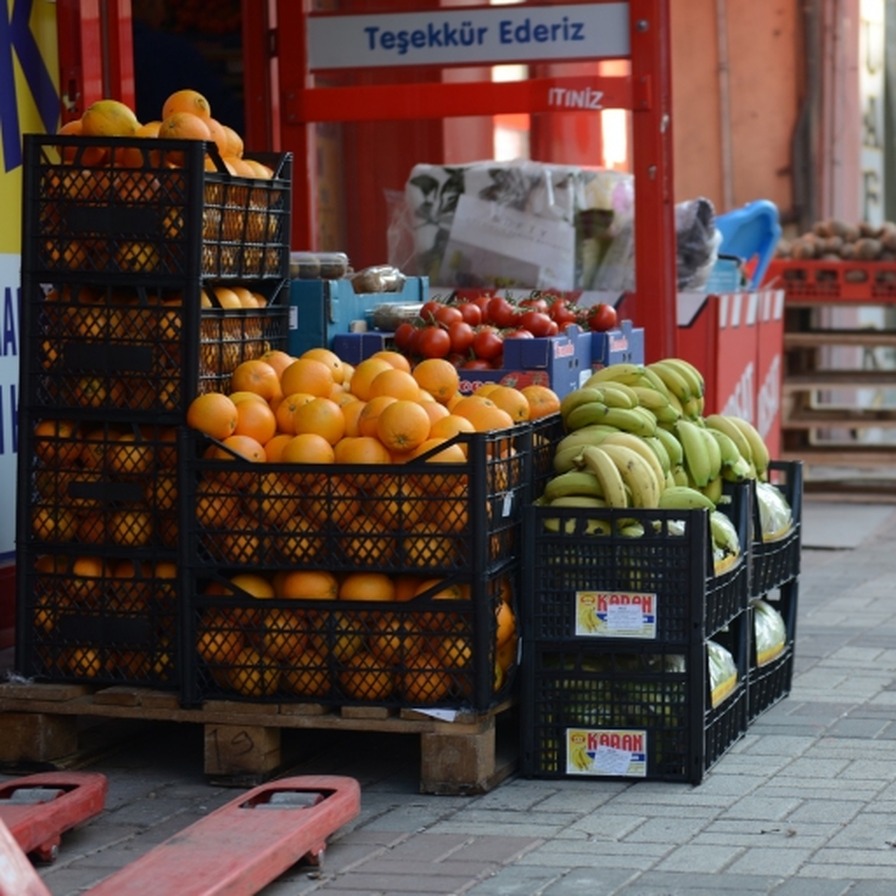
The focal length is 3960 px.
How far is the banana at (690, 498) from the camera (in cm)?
1075.0
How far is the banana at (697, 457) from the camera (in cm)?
1146.1
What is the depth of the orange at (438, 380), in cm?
1094.5
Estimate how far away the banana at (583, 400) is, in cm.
1139.8
